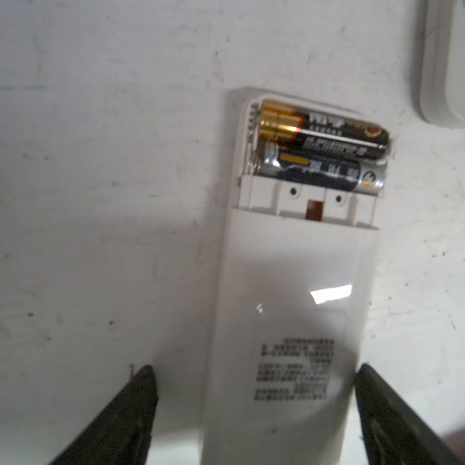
gripper tip distance to the white remote control at (293, 274) ... 0.04m.
